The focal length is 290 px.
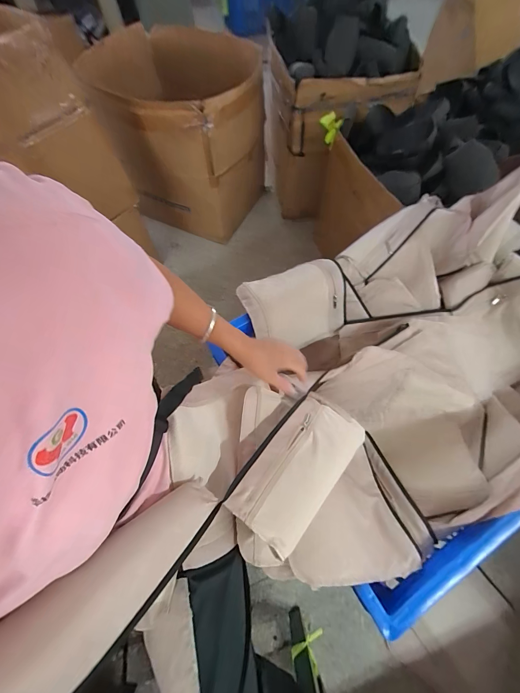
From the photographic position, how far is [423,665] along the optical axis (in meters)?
0.76

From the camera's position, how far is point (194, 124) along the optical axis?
3.233 ft

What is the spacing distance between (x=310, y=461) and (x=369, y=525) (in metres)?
0.19

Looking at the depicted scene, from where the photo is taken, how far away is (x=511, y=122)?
945mm

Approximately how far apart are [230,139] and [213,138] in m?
0.08

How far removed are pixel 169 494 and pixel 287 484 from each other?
174 mm

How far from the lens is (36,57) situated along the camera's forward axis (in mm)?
711

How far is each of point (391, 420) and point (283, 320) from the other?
14.61 inches

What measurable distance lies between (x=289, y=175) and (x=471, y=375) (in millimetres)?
1151

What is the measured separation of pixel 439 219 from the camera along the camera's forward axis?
0.78 m

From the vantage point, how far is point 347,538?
1.641ft

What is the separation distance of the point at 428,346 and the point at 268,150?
3.984ft

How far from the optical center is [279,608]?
83.3 cm

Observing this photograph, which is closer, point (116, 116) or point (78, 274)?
point (78, 274)

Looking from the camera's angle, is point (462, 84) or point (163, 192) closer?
point (462, 84)

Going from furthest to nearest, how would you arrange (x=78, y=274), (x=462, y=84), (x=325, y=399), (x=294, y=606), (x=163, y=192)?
(x=163, y=192), (x=462, y=84), (x=294, y=606), (x=325, y=399), (x=78, y=274)

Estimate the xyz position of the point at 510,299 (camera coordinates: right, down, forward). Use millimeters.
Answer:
(659, -125, 774)

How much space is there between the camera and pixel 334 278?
29.56 inches

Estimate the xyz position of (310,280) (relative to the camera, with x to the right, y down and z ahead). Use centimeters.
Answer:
(12.7, -16.8, 74.5)

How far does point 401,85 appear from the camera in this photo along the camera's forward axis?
1038mm

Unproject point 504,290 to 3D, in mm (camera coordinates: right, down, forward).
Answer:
(647, -147, 778)

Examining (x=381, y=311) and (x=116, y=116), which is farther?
(x=116, y=116)

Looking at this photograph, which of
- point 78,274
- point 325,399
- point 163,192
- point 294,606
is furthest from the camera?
point 163,192
